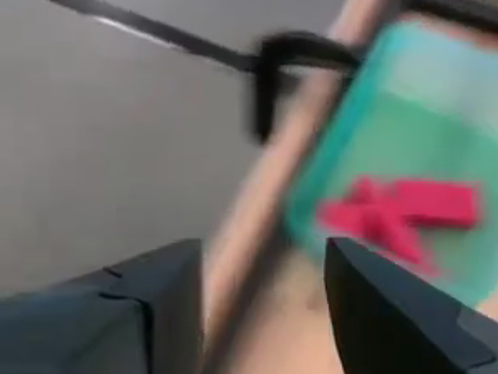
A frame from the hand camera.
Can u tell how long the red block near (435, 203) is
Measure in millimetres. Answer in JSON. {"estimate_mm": 56}
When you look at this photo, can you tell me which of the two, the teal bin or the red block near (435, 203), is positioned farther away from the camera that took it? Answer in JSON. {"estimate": "teal bin"}
